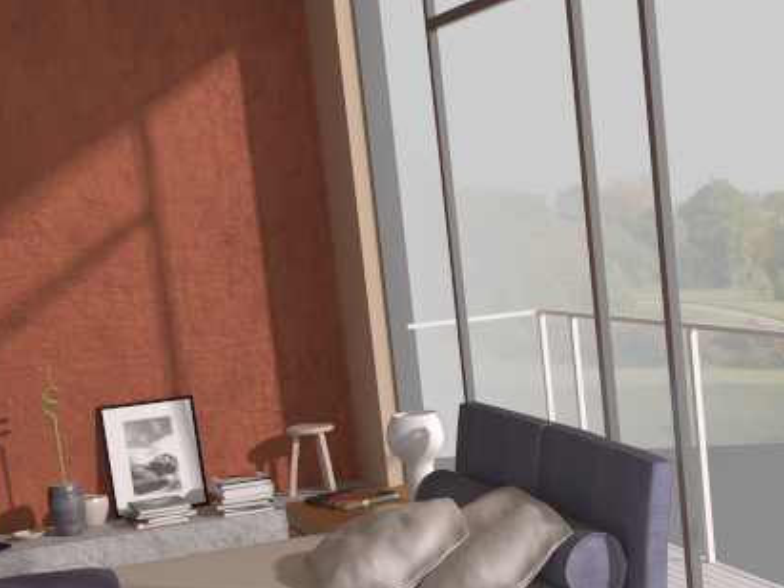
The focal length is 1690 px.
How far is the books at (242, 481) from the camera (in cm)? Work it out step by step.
Edge pixels: (209, 481), (272, 482)
Actual size ~ 30.8 cm
Apparent size = sqrt((272 - 209)**2 + (482 - 481)**2) = 63 px
Distance from the camera = focal length * actual size / apparent size = 1690 * 30.8 / 63 = 826.2 cm
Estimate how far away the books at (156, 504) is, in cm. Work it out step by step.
Edge pixels: (123, 510), (190, 503)
Actual size ~ 32.4 cm
Apparent size = sqrt((190 - 123)**2 + (510 - 503)**2) = 67 px
Distance from the camera = focal length * actual size / apparent size = 1690 * 32.4 / 67 = 817.3 cm
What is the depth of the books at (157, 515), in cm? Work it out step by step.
Edge pixels: (128, 520), (193, 512)
Actual size ~ 31.6 cm
Apparent size = sqrt((193 - 128)**2 + (520 - 512)**2) = 65 px
Distance from the camera = focal length * actual size / apparent size = 1690 * 31.6 / 65 = 821.6 cm
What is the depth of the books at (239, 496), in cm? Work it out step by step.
Edge pixels: (211, 497), (274, 494)
Actual size ~ 30.8 cm
Apparent size = sqrt((274 - 211)**2 + (497 - 494)**2) = 63 px
Distance from the camera = focal length * actual size / apparent size = 1690 * 30.8 / 63 = 826.2 cm
